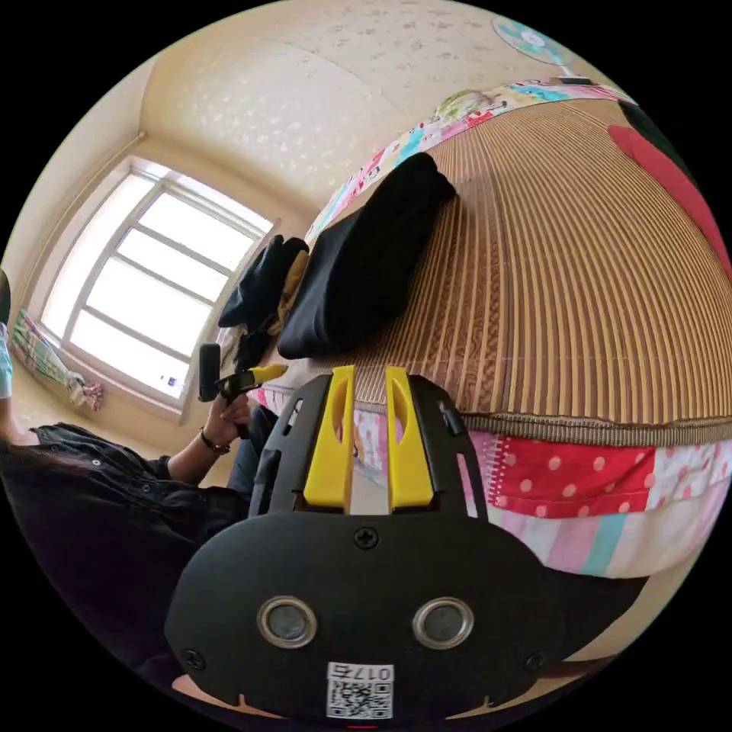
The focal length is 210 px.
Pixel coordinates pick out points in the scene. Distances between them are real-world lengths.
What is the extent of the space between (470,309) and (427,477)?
14.0 centimetres

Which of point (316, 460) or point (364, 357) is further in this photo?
point (364, 357)

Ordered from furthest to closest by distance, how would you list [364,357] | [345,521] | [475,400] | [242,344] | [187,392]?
[187,392]
[242,344]
[364,357]
[475,400]
[345,521]

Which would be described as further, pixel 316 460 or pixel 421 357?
pixel 421 357

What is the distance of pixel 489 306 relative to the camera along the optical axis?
14.1 cm

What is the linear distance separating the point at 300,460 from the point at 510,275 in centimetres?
18.7

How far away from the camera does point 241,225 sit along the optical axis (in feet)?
4.394

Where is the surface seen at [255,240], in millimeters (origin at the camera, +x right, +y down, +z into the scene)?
(-910, -1123, 1435)

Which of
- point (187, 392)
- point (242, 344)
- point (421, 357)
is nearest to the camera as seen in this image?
point (421, 357)

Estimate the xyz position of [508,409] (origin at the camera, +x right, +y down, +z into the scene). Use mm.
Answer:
(86, 21, 109)

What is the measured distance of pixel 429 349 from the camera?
17.1 centimetres

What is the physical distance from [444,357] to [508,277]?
84mm

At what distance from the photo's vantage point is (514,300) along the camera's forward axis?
12.6cm

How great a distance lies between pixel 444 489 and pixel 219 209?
215.9cm

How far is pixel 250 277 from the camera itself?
51.9 centimetres

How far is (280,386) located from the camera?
421 mm

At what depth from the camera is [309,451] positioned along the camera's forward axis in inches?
2.88

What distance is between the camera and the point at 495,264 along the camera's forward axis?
14.7 centimetres

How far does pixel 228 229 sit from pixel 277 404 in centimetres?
179.6

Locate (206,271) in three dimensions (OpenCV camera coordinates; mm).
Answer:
(-1195, -782, 1238)

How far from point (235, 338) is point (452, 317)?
27.23 inches

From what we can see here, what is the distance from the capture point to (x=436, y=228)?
0.226m

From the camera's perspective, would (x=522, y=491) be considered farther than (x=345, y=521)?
Yes
